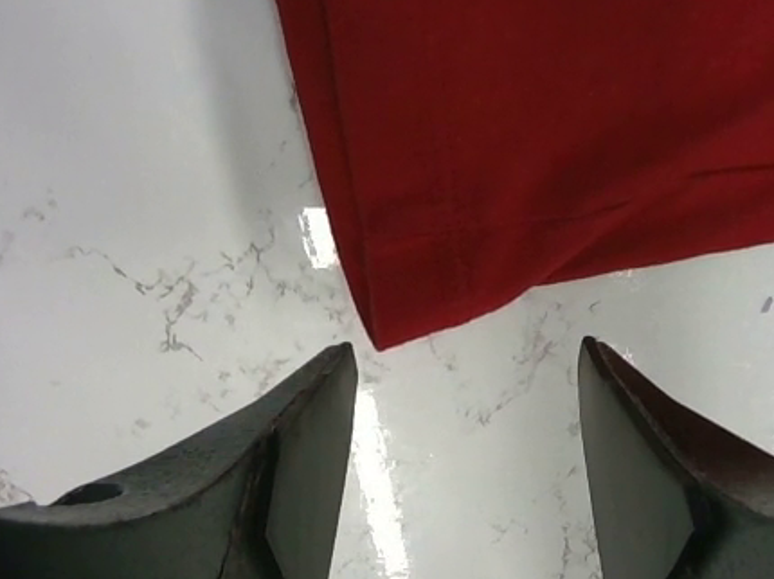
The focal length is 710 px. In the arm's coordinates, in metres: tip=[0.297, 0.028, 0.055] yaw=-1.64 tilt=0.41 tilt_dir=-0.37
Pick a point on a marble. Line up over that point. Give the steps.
Marble: at (110, 254)
Where the gripper would land: (445, 274)
Gap right in the picture ≈ -0.083 m
Gap up in the picture ≈ 0.008 m
Picture right, in the arm's axes = (cos(yaw), sin(yaw)) = (cos(-1.64), sin(-1.64)) = (-0.069, -0.998)
Picture up, in the arm's axes = (-sin(yaw), cos(yaw)) = (0.998, -0.069)
Move = gap right × picture right + gap up × picture up = -0.083 × (-0.069, -0.998) + 0.008 × (0.998, -0.069) = (0.014, 0.082) m
Goal = tip + move = (0.297, 0.028) + (0.014, 0.082) = (0.311, 0.110) m
Distance to move = √(0.014² + 0.082²) = 0.083 m
Lined up already (within 0.02 m)? 0.083 ≥ 0.02, so no
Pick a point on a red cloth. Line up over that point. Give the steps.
Red cloth: at (582, 56)
Where the gripper would land: (445, 274)
Gap right in the picture ≈ 0.033 m
Gap up in the picture ≈ 0.053 m
Picture right, in the arm's axes = (cos(yaw), sin(yaw)) = (cos(-1.64), sin(-1.64)) = (-0.069, -0.998)
Picture up, in the arm's axes = (-sin(yaw), cos(yaw)) = (0.998, -0.069)
Move = gap right × picture right + gap up × picture up = 0.033 × (-0.069, -0.998) + 0.053 × (0.998, -0.069) = (0.051, -0.037) m
Goal = tip + move = (0.297, 0.028) + (0.051, -0.037) = (0.348, -0.009) m
Distance to move = √(0.051² + (-0.037)²) = 0.063 m
Lined up already (within 0.02 m)? 0.063 ≥ 0.02, so no
